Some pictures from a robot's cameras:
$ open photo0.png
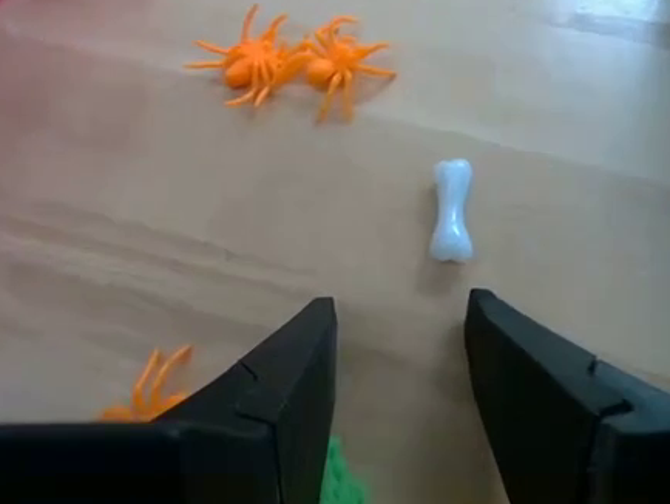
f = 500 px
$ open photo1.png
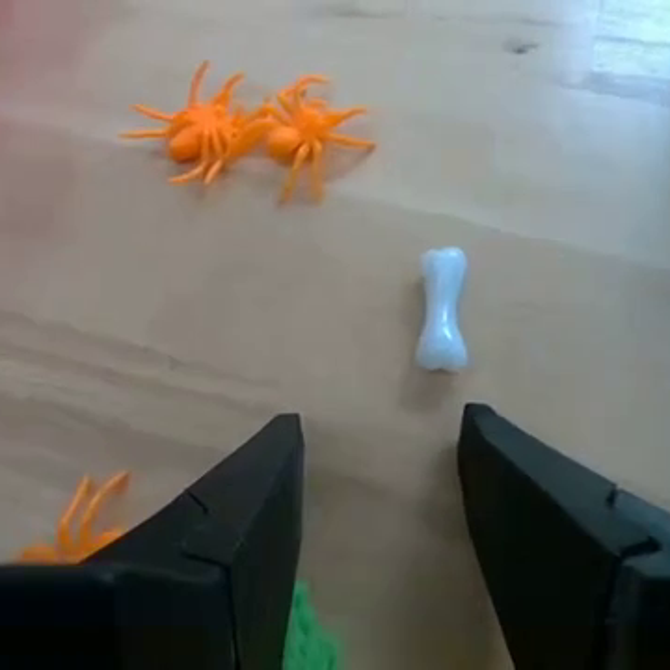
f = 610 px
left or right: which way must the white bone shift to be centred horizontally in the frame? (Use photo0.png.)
Left
